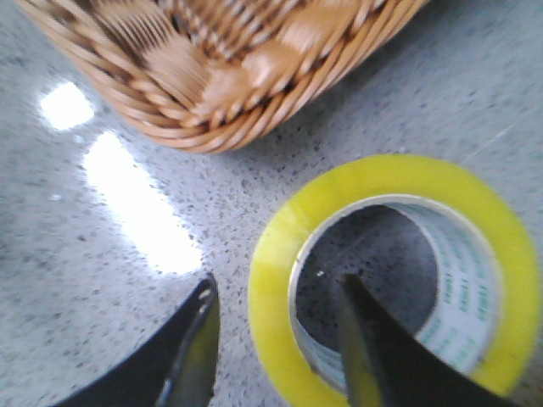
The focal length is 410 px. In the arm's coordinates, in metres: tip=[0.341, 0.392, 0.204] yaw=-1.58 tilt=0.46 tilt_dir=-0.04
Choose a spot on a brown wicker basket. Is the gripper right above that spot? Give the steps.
Brown wicker basket: pixel (204, 74)
Where the gripper would land: (275, 290)
Gap right in the image: about -0.026 m
Gap up in the image: about 0.086 m
Image right, in the arm's axes = (cos(yaw), sin(yaw)) = (cos(-1.58), sin(-1.58)) = (-0.009, -1.000)
Image up, in the arm's axes = (-sin(yaw), cos(yaw)) = (1.000, -0.009)
Move = gap right * image right + gap up * image up = -0.026 * (-0.009, -1.000) + 0.086 * (1.000, -0.009) = (0.086, 0.025) m
New position = tip + move = (0.341, 0.392) + (0.086, 0.025) = (0.427, 0.417) m
Length of the move = sqrt(0.086^2 + 0.025^2) = 0.090 m
Lined up (within 0.02 m)? 0.090 >= 0.02, so no
